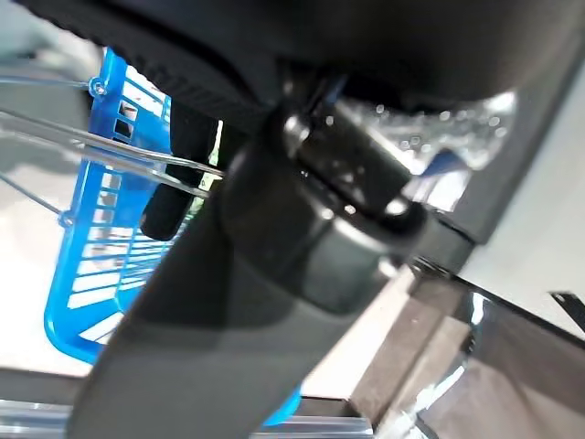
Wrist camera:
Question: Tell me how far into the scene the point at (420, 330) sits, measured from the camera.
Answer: 885 mm

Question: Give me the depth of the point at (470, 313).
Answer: 876 mm

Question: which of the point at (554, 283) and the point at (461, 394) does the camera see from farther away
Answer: the point at (461, 394)

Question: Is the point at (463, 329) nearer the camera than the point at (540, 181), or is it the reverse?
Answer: the point at (540, 181)

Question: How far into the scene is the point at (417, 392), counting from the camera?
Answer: 892 mm

